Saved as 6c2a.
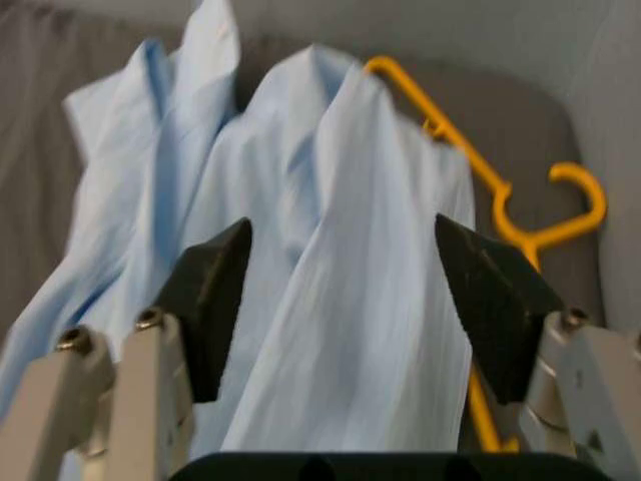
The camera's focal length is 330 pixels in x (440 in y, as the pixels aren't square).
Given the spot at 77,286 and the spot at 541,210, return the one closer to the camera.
spot at 77,286
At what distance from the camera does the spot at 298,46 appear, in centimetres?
49.9
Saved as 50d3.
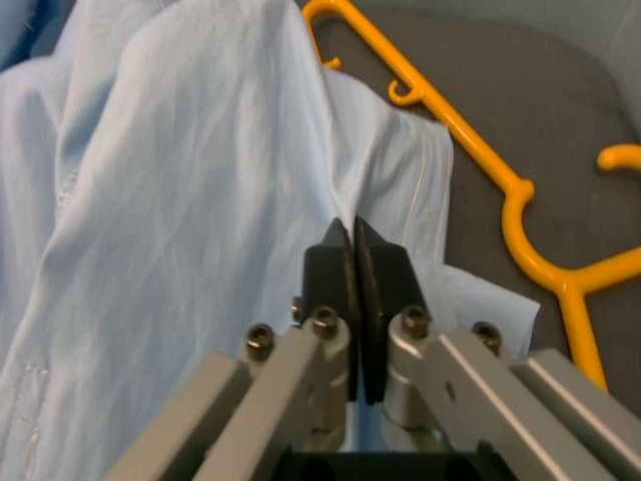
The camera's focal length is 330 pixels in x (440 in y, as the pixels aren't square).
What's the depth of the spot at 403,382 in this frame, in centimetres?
9.0
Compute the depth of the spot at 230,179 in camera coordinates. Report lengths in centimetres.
16.1
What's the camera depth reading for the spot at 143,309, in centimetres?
14.2
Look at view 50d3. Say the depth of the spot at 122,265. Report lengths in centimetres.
14.3
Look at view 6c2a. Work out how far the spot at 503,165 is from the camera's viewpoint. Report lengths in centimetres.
37.2
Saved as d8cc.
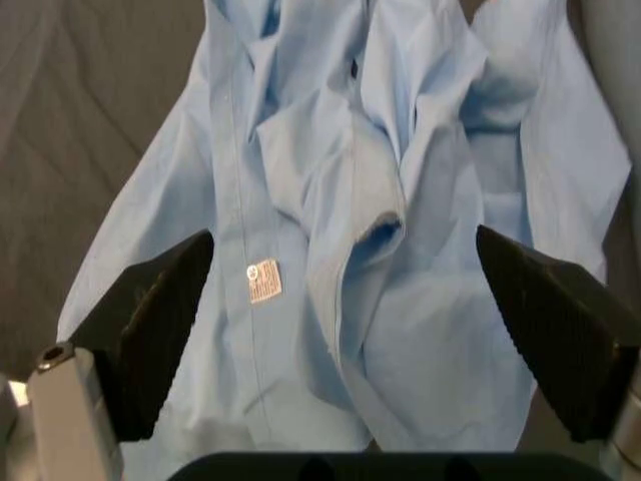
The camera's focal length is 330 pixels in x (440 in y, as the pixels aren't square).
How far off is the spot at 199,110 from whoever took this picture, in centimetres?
31.1
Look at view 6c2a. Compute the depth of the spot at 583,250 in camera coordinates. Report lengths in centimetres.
32.7
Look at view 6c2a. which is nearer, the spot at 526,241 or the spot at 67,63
spot at 526,241
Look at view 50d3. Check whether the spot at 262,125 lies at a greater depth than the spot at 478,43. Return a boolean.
False
